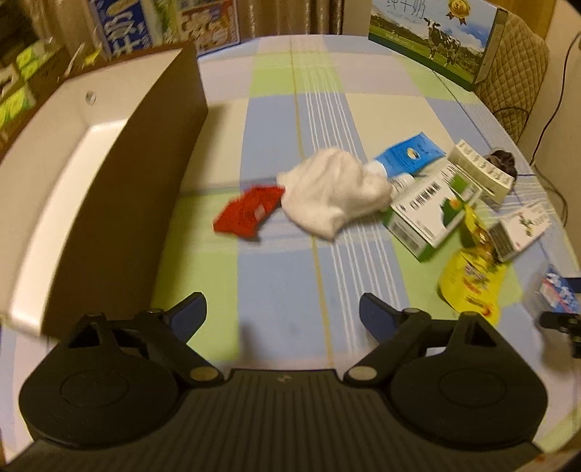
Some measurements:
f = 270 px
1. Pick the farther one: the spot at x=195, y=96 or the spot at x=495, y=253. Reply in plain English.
It's the spot at x=195, y=96.
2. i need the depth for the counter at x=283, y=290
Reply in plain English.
22.0 cm or so.
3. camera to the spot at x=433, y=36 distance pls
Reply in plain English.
About 36.8 cm from the camera.
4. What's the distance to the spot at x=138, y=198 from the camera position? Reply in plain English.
Maybe 19.1 cm.
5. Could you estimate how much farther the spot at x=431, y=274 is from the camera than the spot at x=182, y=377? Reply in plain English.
Close to 16.1 cm.
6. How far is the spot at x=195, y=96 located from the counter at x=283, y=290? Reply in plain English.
Straight line: 25.2 cm.
